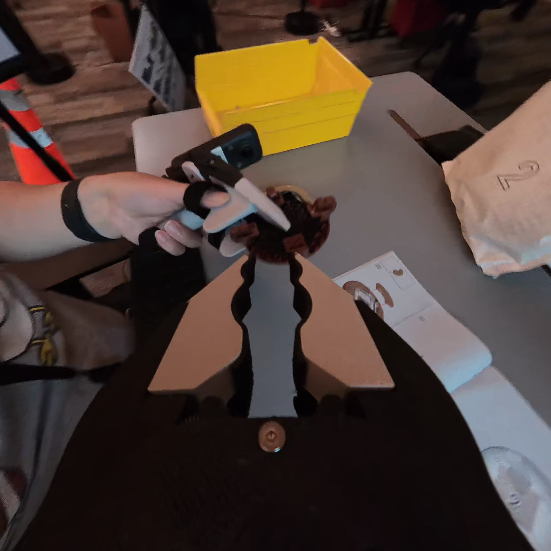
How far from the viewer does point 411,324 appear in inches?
12.44

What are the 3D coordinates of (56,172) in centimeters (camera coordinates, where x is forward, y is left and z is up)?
(64.8, 61.5, 28.8)

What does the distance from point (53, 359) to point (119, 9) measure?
3184mm

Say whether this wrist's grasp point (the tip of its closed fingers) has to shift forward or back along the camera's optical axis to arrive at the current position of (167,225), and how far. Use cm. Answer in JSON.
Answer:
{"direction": "forward", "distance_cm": 7.0}

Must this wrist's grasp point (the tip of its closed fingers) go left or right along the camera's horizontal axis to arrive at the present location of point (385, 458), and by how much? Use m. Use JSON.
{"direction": "right", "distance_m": 0.024}

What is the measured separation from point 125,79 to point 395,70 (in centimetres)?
238.9

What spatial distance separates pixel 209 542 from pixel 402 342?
6.9 cm

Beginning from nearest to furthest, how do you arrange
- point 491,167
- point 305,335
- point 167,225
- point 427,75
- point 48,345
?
point 305,335 < point 167,225 < point 48,345 < point 491,167 < point 427,75

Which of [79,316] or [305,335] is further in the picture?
[79,316]

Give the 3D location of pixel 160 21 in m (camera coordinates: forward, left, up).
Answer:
(1.298, 0.644, 1.426)

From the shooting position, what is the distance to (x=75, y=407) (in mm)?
252

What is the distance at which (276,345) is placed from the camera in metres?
0.304

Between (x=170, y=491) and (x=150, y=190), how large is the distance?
23.0 cm

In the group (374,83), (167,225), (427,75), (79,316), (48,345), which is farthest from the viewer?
(427,75)

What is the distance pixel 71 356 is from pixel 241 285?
29.5 cm

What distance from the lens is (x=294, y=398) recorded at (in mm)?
274

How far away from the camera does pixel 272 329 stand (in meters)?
0.313

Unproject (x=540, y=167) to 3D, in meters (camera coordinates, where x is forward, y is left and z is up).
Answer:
(0.304, -0.348, 0.143)

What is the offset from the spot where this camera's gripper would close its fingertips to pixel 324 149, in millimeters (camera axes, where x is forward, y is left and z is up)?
(339, -106, 255)

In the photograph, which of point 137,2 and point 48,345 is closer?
point 48,345

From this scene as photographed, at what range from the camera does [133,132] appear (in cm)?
51.0

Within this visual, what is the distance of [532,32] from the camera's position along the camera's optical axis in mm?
2508

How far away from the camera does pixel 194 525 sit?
3.9 centimetres

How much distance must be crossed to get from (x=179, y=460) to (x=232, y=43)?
3.314 metres

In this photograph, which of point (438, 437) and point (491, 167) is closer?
point (438, 437)

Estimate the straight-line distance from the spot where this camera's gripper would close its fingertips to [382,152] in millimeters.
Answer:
476

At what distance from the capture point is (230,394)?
0.246 feet
